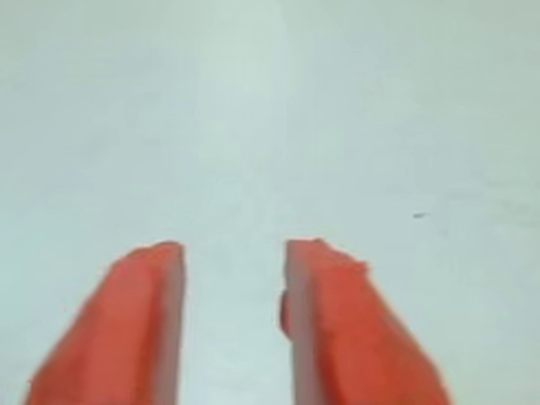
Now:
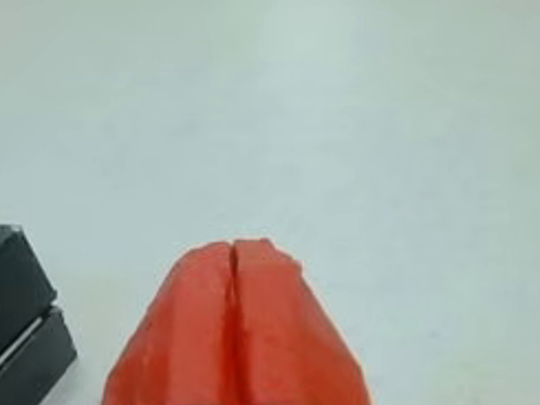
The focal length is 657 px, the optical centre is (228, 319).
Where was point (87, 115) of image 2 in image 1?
[17, 140]
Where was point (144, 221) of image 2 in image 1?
[74, 242]
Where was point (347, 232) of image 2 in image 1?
[272, 248]
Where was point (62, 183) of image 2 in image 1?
out of view
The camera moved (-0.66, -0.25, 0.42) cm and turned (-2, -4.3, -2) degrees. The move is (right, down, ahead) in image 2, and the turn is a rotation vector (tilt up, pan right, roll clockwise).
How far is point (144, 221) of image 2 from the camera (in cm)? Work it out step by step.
Match in image 1: (74, 242)
Lens distortion: small
Corrected for the turn = (74, 242) rotated by (2, 4.3, 2) degrees = (128, 215)
Shift in x = 128 − 144 = -16 px
Pixels from centre = 128 − 228 = -100 px
Depth = (focal length × move right − pixels from centre × move ahead) ÷ shift = (657 × (-0.66) − (-100) × 0.42) ÷ (-16) = (-433.62 − (-42)) ÷ (-16) = -391.62 ÷ (-16) = 24.5 cm
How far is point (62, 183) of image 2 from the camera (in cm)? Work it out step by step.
Match in image 1: out of view, so can't triangulate
Depth ≈ 27.4 cm
